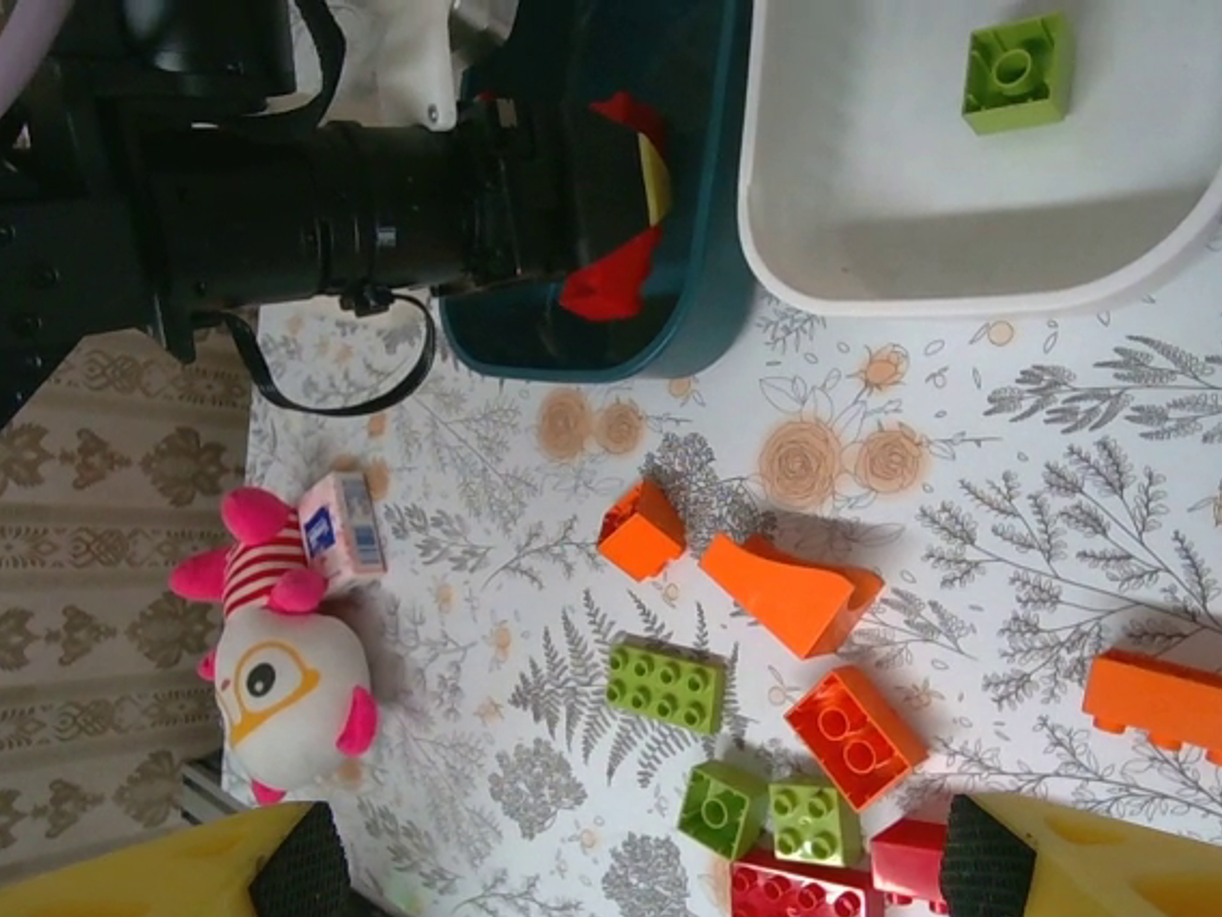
the green brick at [674, 689]_width	1.2 in
direct distance the green lego at [1018, 87]–the white container at [878, 209]	2.7 in
closer to viewer the green lego at [1018, 87] vs the white container	the green lego
